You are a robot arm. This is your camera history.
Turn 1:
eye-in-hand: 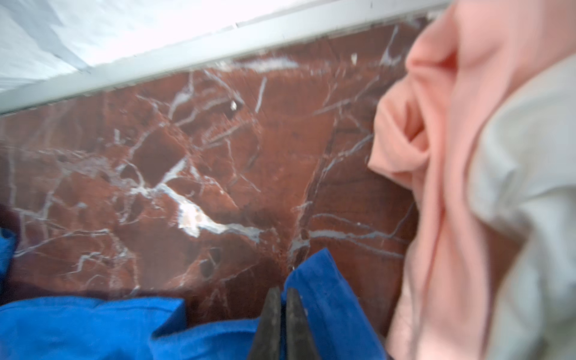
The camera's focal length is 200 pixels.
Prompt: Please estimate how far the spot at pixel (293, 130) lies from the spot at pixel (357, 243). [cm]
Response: ~7.5 cm.

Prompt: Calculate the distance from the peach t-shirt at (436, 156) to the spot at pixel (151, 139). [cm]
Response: ~17.8 cm.

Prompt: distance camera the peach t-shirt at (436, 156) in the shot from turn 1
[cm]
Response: ~7.9 cm.

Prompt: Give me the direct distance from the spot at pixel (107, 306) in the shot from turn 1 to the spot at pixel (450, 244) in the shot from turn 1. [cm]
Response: ~23.0 cm.

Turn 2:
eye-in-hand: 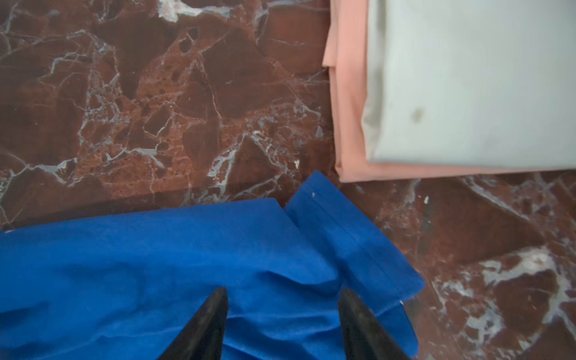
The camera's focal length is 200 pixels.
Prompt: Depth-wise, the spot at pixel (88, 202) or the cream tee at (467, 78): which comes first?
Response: The cream tee at (467, 78).

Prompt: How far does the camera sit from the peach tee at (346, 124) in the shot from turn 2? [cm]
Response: ~13.9 cm.

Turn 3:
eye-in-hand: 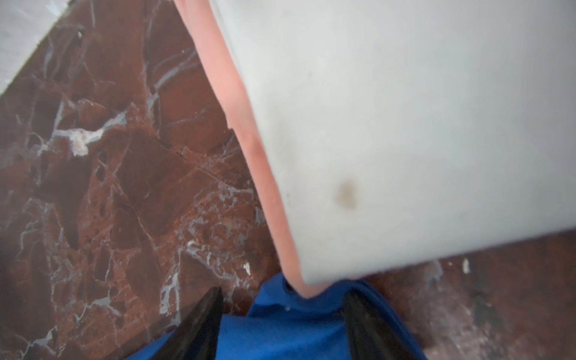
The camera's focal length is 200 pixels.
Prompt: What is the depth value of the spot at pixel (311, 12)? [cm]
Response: ~5.5 cm.

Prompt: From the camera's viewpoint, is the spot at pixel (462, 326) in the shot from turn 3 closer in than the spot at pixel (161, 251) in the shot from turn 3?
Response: Yes.

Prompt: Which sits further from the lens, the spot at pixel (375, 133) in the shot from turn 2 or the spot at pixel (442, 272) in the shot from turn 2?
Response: The spot at pixel (442, 272) in the shot from turn 2.

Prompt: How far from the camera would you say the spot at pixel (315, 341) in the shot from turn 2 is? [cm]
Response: ~14.7 cm.

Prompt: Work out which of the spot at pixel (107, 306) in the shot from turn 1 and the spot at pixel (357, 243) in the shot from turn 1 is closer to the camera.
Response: The spot at pixel (357, 243) in the shot from turn 1.

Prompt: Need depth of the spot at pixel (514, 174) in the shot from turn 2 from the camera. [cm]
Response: ~15.3 cm.

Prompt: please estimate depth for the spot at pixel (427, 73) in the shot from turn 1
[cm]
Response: ~8.8 cm.

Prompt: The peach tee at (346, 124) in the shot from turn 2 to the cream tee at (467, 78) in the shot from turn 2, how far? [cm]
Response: ~6.5 cm.

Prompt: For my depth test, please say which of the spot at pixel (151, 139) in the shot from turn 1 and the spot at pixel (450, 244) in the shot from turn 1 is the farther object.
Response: The spot at pixel (151, 139) in the shot from turn 1.

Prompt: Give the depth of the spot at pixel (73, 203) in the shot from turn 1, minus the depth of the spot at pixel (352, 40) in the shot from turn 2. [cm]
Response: 3.9 cm.

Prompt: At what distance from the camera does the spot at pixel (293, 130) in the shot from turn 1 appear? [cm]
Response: ~12.8 cm.

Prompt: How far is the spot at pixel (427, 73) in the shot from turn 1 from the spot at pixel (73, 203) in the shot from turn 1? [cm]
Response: ~26.5 cm.

